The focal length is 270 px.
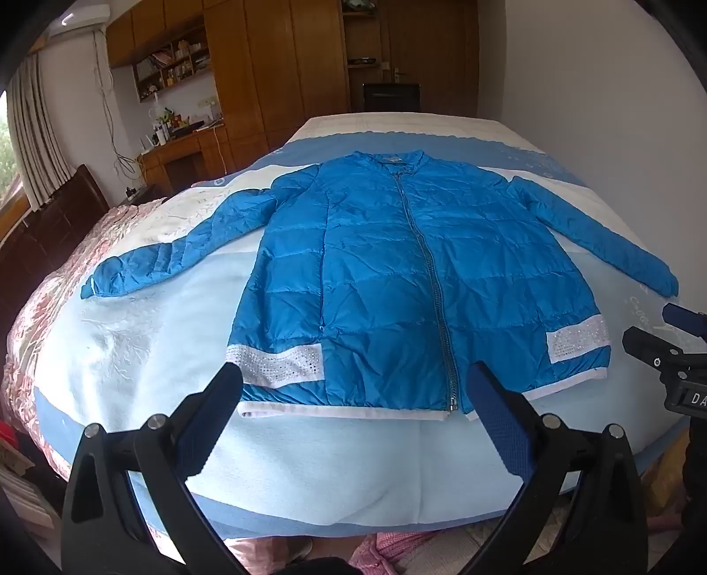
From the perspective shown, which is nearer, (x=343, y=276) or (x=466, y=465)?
(x=466, y=465)

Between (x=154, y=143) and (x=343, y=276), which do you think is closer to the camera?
(x=343, y=276)

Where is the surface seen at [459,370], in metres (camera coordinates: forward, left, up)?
(0.230, -0.097, -0.074)

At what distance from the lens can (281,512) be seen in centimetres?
16.7

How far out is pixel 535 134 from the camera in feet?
4.544

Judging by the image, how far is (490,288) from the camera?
291 mm

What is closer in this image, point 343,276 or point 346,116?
point 343,276

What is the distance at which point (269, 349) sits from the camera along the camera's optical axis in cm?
25.9

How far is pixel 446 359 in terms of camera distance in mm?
236

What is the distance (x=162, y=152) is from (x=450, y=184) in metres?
2.833

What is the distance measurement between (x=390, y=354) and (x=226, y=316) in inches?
8.46

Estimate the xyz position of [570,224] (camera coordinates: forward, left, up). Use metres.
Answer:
(0.375, -0.400, 0.120)

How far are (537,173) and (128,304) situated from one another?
1013mm

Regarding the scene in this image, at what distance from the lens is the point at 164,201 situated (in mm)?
1437

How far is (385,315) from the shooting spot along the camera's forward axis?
26.6 centimetres

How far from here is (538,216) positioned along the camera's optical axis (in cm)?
40.1

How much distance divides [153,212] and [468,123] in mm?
1278

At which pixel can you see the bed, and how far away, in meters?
(133, 336), 0.310 meters
